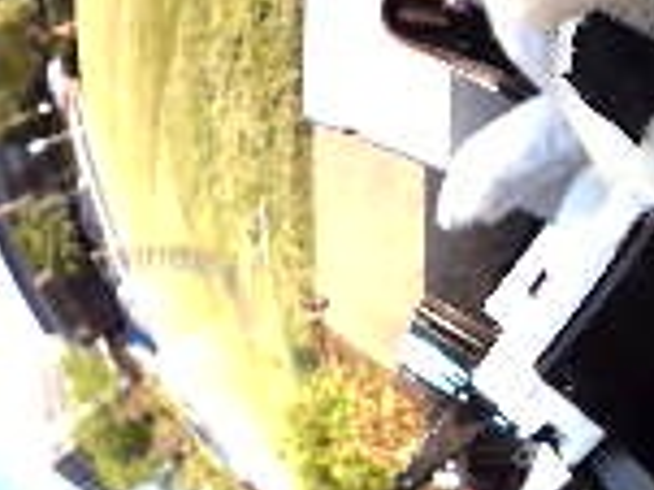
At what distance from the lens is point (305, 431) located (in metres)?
1.923

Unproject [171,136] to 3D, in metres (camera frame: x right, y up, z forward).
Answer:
(-1.576, 1.056, 3.124)

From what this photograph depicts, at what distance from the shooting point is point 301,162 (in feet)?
5.578

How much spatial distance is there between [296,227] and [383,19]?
1.660m

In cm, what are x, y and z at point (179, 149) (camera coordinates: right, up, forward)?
(-143.7, 90.1, 306.1)

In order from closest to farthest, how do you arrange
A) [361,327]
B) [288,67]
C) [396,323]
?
[288,67] < [396,323] < [361,327]

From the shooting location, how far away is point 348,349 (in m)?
2.207

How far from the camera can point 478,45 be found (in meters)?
0.377

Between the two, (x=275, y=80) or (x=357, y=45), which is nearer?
(x=357, y=45)

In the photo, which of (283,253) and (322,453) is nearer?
(322,453)

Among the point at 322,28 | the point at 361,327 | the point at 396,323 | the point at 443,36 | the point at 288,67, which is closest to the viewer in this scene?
the point at 443,36

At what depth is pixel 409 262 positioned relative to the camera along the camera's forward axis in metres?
1.425

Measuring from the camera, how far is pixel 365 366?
7.013 feet

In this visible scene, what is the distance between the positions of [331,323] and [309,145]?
119.2 centimetres

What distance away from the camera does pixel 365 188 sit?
1446mm

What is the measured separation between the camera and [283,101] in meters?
1.590

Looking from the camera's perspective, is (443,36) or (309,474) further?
(309,474)

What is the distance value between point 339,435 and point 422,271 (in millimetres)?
1219

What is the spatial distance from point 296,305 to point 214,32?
192.0cm

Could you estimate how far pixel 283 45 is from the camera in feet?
4.686

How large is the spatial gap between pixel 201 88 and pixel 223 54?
47.8cm

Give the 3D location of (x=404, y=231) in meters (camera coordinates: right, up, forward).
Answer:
(0.328, 0.057, 1.374)

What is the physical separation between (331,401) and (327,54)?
203.2 cm
